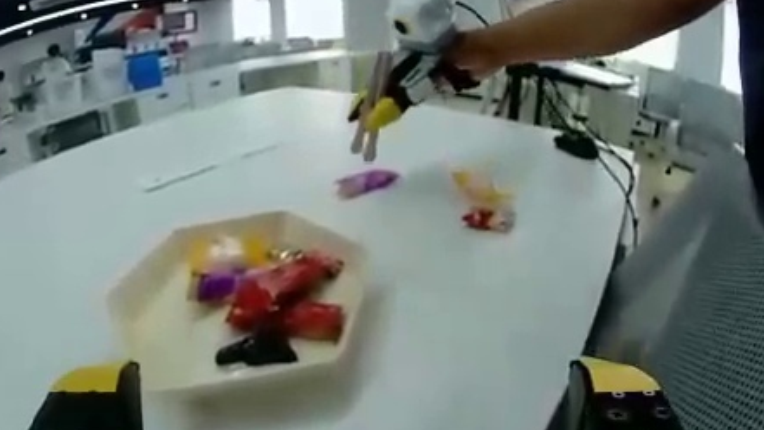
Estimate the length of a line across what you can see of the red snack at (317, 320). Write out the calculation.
Physical span: about 4.1 cm
Endpoints: (285, 316), (343, 325)
Apparent span = sqrt((343 - 285)^2 + (325 - 316)^2) = 59 px
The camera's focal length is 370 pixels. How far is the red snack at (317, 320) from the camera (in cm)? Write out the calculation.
Depth = focal length * physical span / apparent span = 370 * 4.1 / 59 = 25.7 cm
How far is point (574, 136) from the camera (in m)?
0.622
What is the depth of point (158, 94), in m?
2.121
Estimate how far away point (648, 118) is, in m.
2.933
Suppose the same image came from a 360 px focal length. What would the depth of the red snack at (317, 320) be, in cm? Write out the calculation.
Depth = focal length * physical span / apparent span = 360 * 4.1 / 59 = 25.0 cm
